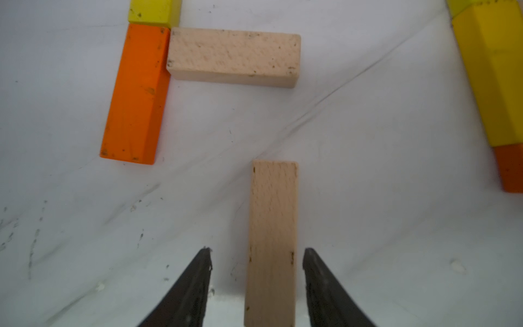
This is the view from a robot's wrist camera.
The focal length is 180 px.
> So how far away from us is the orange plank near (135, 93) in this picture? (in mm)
116 mm.
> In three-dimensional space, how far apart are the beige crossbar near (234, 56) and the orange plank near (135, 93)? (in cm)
6.7 cm.
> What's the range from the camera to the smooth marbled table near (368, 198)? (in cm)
11.9 cm.
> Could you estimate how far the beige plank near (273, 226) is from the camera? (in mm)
103 mm.
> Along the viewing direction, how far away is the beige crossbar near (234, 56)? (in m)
0.119 m.
